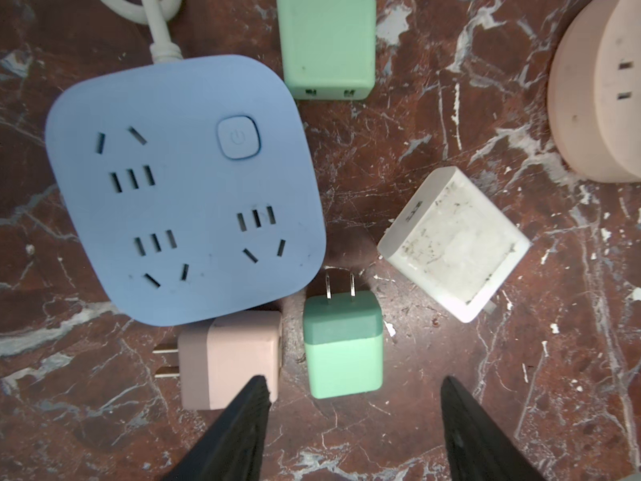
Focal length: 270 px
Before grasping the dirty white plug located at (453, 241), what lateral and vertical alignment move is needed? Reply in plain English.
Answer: 4.8 centimetres right and 2.8 centimetres up to line up with the dirty white plug located at (453, 241).
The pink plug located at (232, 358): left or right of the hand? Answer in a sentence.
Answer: It's left for the pink plug located at (232, 358).
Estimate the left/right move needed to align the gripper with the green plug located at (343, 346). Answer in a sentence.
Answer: It's 0.6 centimetres left.
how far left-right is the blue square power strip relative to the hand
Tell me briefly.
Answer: Something like 7.0 centimetres left.
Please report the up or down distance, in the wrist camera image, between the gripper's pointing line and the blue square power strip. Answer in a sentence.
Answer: Nudge it 5.6 centimetres up.
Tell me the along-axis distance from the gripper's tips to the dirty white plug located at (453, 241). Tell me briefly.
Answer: Roughly 5.5 centimetres.
